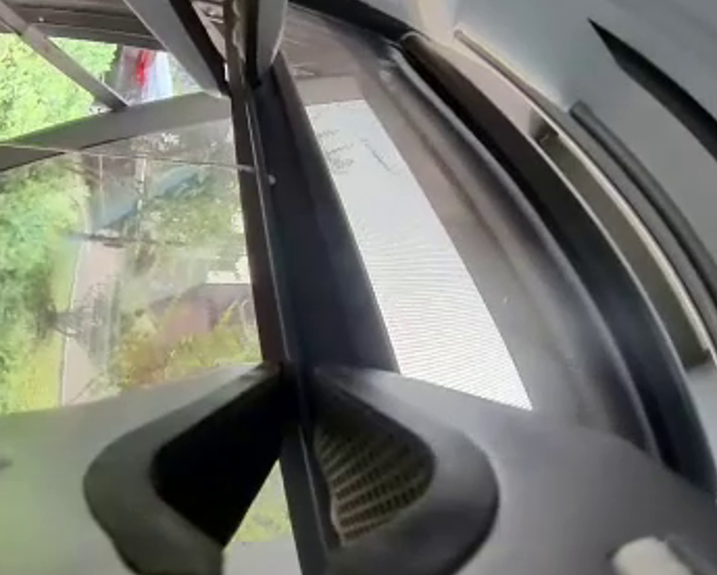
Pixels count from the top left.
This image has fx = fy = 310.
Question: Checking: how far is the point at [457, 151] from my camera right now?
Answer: 35.7 centimeters.

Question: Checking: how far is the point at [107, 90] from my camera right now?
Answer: 31.4 centimeters.

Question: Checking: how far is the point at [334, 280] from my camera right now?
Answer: 12.4 centimeters.

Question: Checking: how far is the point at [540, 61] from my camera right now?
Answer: 57.8 centimeters.

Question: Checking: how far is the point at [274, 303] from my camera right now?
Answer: 12.2 centimeters.

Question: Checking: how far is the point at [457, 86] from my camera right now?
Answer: 36.5 centimeters.

